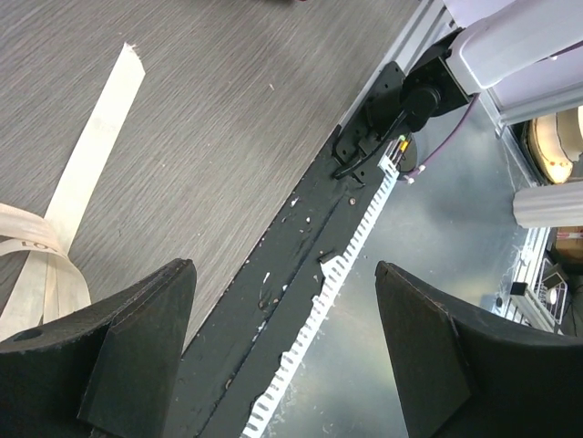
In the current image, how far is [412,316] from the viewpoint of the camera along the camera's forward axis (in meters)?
0.104

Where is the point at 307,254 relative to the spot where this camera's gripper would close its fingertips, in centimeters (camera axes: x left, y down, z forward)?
(-2.1, 2.2, 28.2)

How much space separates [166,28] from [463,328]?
38.4 centimetres

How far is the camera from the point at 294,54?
0.441 metres

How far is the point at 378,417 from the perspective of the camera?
0.479 m

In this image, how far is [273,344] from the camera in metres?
0.397

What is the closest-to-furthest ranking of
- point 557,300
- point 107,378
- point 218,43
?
point 107,378, point 218,43, point 557,300

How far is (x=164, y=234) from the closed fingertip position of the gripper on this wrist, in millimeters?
224

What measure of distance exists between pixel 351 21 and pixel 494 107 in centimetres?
39.5

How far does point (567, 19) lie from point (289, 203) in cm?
30.0

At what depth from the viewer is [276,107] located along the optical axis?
41.9 cm

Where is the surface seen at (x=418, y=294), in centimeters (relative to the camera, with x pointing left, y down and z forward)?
(-3.5, 2.1, 10.0)

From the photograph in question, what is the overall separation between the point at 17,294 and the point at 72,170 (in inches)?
4.15

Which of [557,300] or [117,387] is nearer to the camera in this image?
[117,387]

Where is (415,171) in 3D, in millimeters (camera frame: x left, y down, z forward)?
(-190, -77, 551)

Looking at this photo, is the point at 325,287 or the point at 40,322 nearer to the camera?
the point at 40,322

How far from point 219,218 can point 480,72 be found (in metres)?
0.302

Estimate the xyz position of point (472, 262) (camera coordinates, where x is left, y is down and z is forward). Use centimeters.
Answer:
(-32.0, 7.3, 63.2)

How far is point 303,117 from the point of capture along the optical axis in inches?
17.37

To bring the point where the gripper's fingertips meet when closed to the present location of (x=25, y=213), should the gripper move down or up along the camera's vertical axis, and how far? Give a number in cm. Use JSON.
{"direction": "up", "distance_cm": 2.4}

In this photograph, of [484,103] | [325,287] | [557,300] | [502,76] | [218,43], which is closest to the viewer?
[502,76]

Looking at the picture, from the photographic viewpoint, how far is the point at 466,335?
7.2 centimetres

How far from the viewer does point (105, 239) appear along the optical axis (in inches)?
12.21

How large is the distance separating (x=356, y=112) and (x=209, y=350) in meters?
0.351

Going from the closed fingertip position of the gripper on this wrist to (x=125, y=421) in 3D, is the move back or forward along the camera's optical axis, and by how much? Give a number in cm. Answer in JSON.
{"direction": "back", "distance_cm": 6.5}

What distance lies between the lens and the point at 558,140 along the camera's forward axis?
73.3 centimetres
